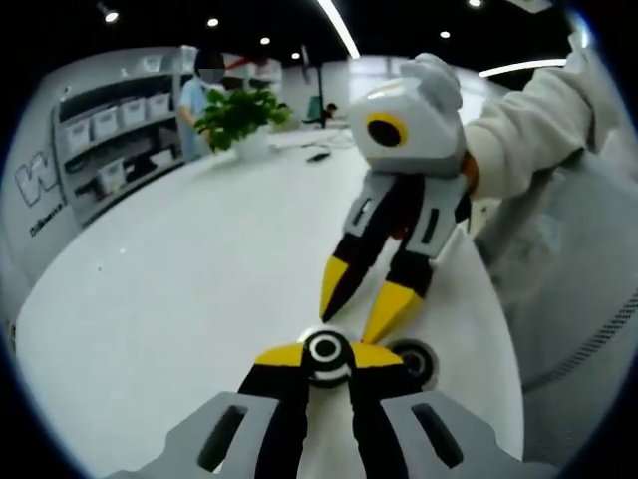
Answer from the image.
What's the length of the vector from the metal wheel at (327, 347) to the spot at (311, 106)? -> Straight line: 2.092 m.
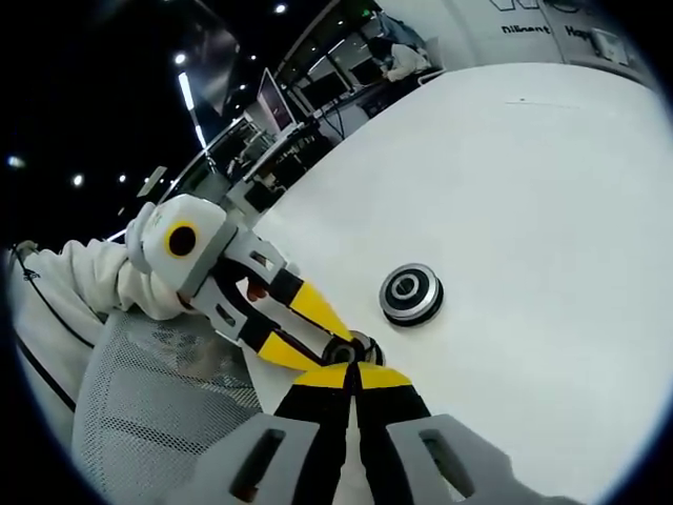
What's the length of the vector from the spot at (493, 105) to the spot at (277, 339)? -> Straight line: 0.469 m.
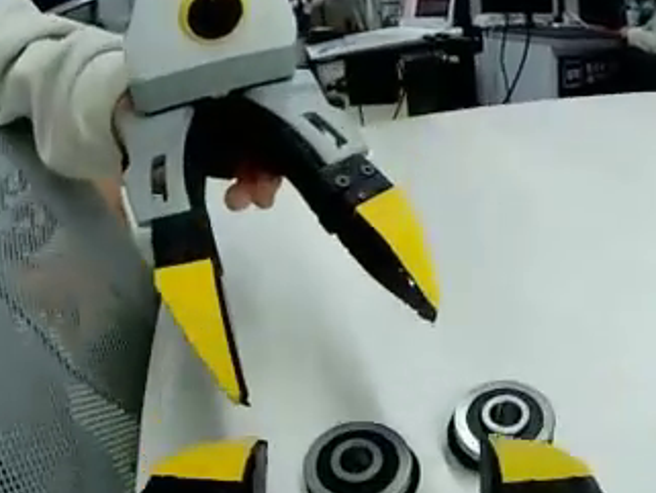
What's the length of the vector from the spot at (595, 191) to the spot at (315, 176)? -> Straight line: 0.295 m.
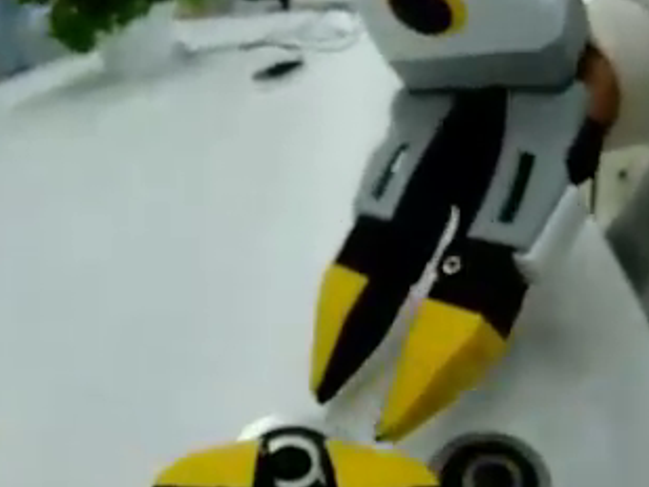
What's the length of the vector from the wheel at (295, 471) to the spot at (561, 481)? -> Straight line: 0.095 m.
